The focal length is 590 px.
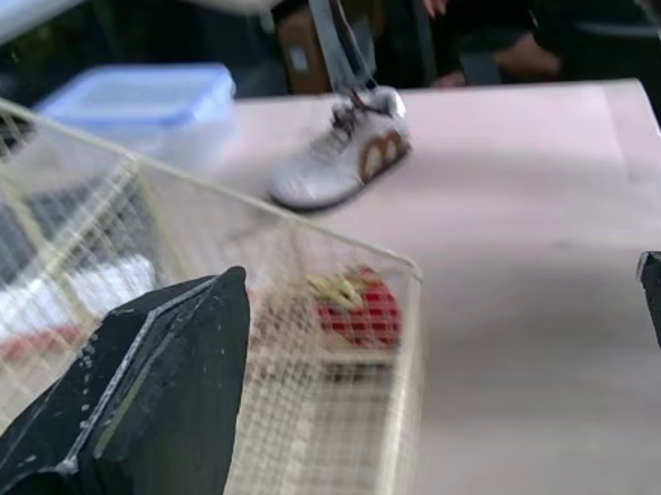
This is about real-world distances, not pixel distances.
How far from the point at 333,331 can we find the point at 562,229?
0.725ft

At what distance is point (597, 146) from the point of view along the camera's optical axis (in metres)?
0.559

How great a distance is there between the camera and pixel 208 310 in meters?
0.083

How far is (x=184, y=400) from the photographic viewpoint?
2.80 inches

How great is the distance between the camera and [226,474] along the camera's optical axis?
0.286 feet

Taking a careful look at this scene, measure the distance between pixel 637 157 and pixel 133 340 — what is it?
56.4cm

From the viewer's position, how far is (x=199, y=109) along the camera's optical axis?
2.035ft

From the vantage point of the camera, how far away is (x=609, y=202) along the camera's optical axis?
49.0 centimetres

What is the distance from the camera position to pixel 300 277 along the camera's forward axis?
14.00 inches

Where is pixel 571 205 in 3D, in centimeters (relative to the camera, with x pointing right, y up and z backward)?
(20.9, 3.7, -49.6)

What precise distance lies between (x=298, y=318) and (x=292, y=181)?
209 mm

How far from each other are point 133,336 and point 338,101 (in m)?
0.675

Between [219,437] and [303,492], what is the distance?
0.278m

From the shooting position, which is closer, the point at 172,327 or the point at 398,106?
the point at 172,327

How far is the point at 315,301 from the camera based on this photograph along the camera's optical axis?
0.367 m

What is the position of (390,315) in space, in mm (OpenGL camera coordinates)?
(38, -41, -364)

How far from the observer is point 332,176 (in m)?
0.554

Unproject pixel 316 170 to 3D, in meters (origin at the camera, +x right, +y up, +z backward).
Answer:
(-0.011, 0.072, -0.555)
